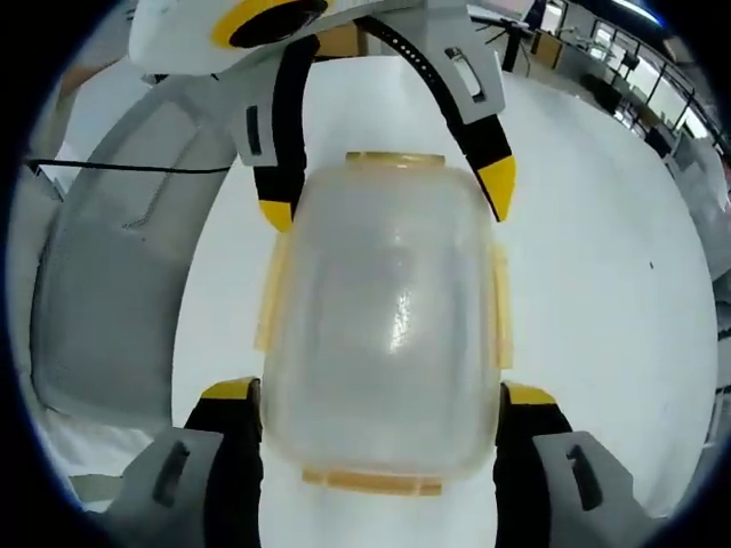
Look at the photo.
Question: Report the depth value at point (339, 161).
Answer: Around 23.3 cm.

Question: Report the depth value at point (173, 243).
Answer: Around 22.1 cm.

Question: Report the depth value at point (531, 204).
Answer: Around 20.2 cm.

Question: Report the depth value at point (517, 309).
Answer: Around 16.7 cm.

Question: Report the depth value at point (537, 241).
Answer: Around 18.7 cm.

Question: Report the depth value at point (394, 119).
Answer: Around 25.7 cm.

